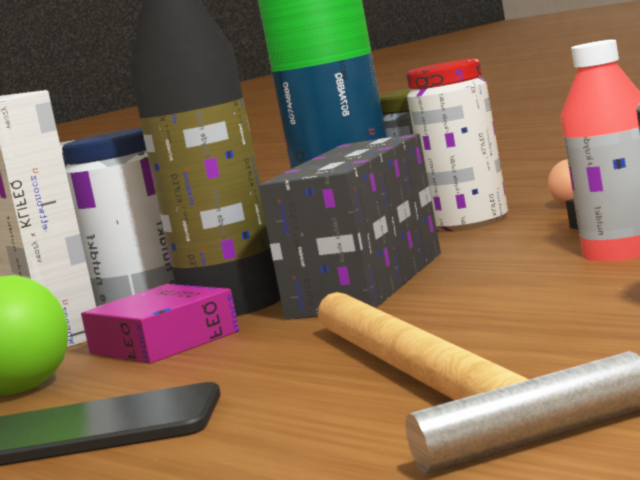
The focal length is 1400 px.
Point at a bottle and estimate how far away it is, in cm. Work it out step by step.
Location: (603, 153)
Edges: (599, 41), (599, 260)
Span in pixels = 260 - 41 = 219 px
True span ≈ 14.8 cm
Depth = focal length × true span / span in pixels = 1400 × 14.8 / 219 = 94.6 cm
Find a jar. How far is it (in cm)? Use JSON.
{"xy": [117, 214], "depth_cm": 104.4}
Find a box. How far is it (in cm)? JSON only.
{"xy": [40, 208], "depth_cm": 98.6}
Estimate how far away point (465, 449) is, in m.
0.605
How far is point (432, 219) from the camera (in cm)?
107.0
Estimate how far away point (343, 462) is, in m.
0.646
